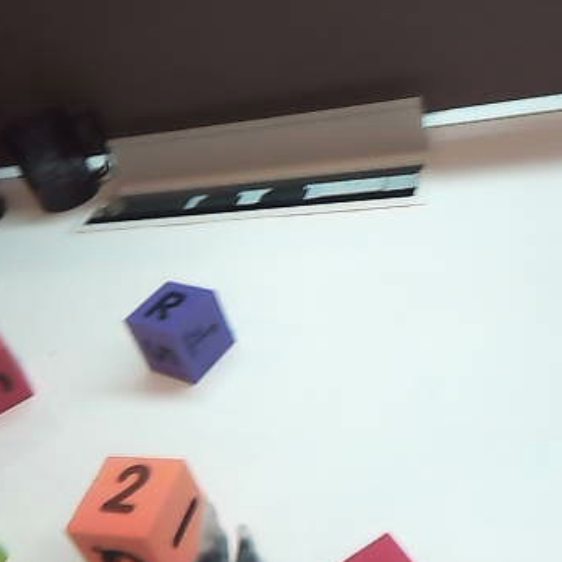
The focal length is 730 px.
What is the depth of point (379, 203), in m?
0.681
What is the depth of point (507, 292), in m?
0.528
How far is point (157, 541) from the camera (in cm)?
38.0
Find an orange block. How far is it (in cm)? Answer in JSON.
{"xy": [136, 522], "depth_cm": 37.9}
